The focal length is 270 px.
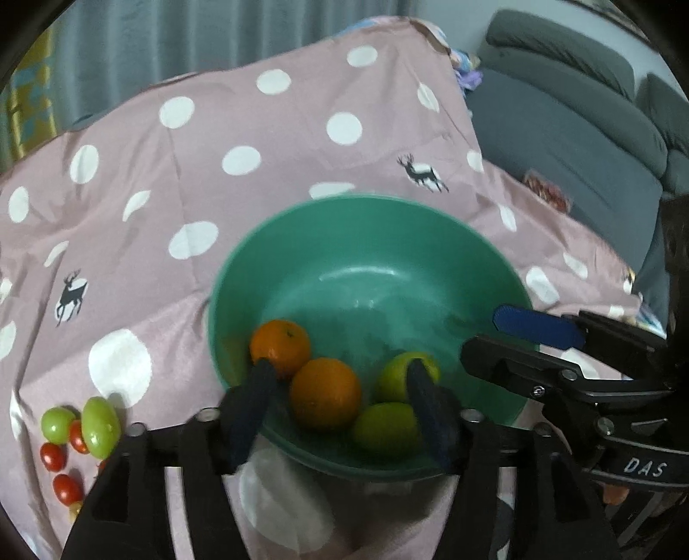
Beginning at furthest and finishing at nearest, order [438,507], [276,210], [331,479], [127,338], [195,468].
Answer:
[276,210]
[127,338]
[331,479]
[438,507]
[195,468]

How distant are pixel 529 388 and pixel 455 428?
0.04 m

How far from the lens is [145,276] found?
0.786 ft

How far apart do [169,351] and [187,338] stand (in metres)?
0.02

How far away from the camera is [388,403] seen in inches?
5.70

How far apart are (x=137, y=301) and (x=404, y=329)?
0.875 ft

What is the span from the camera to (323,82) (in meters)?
0.41

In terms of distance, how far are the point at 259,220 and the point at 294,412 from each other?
0.805 ft

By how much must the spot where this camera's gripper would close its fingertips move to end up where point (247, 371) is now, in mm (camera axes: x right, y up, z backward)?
(-59, -13, -23)

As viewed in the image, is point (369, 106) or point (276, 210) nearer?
point (276, 210)

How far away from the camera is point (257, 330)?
172 mm

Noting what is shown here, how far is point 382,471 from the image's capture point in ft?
0.29

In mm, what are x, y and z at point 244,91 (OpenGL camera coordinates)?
(-189, 389, -375)

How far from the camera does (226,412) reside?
7.3 centimetres

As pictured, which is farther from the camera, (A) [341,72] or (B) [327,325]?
(A) [341,72]

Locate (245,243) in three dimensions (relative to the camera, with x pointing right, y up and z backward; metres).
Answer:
(-0.065, 0.034, -0.168)

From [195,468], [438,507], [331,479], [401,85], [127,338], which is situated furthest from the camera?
[401,85]

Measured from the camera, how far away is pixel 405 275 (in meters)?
0.25

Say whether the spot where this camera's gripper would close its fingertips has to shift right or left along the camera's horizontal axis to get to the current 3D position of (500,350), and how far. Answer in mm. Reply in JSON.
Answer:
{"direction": "right", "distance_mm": 63}

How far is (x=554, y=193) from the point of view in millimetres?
388

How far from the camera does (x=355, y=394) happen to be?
0.500 ft

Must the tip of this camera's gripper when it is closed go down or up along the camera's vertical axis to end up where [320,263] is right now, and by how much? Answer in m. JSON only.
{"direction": "up", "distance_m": 0.062}

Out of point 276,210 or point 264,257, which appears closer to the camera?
point 264,257

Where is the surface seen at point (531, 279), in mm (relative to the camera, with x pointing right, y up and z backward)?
(258, 21, -297)

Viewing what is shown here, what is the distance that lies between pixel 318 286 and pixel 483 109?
65.4 cm

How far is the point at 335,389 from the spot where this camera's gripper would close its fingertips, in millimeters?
26

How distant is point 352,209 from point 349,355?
0.12 metres
